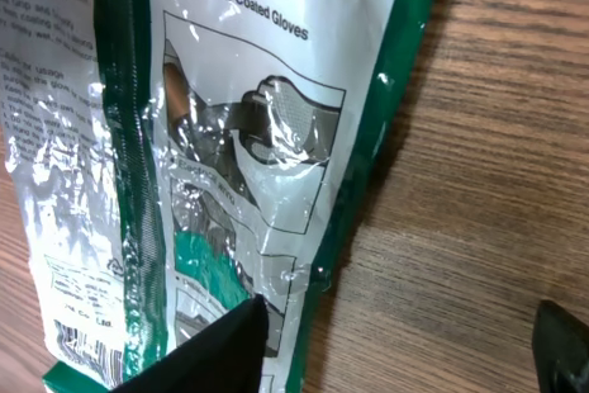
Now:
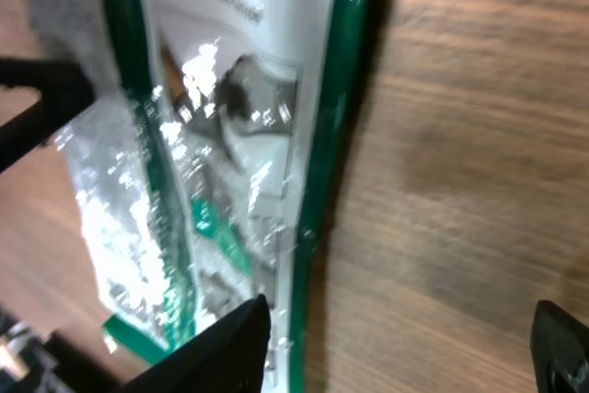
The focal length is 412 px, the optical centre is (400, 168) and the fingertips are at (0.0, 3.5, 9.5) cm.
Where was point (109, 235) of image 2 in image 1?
[62, 272]
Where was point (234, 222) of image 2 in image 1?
[234, 260]
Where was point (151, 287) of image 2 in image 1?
[111, 331]
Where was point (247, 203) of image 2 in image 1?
[259, 238]
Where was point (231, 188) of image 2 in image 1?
[235, 221]
